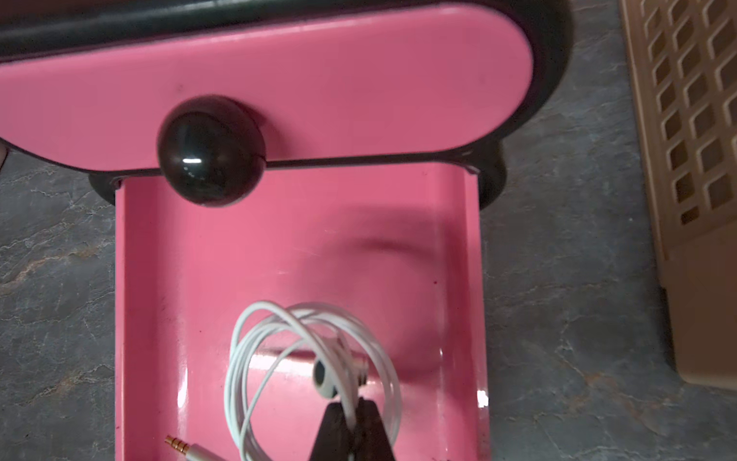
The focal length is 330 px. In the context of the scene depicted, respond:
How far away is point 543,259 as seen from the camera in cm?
22.7

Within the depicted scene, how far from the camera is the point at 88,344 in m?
0.240

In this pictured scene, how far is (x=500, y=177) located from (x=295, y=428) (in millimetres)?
150

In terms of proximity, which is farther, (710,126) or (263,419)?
(710,126)

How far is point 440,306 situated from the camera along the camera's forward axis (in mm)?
163

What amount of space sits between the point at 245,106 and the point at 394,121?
45 millimetres

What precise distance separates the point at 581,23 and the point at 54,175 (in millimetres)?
505

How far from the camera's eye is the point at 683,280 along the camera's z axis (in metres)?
0.195

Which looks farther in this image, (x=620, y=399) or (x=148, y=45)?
(x=620, y=399)

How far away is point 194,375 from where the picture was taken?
17.1cm

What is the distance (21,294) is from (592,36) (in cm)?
52.6

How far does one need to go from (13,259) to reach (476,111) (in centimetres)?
40.0

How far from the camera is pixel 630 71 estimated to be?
26.6 cm

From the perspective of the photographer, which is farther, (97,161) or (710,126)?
(710,126)

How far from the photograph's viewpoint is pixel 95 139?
11.2 centimetres

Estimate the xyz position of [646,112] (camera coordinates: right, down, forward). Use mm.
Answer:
(195, -77, 245)

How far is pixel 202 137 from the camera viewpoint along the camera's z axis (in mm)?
86

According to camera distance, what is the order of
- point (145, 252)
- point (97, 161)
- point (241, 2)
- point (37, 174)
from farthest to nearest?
point (37, 174)
point (145, 252)
point (97, 161)
point (241, 2)

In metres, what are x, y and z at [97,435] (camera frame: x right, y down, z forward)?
(-0.191, 0.135, 0.215)

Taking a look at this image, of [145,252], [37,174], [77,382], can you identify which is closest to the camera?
[145,252]

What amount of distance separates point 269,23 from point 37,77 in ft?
0.240

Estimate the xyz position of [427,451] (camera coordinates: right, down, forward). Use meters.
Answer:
(0.028, 0.100, 0.160)

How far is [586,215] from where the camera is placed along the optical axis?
23.4cm
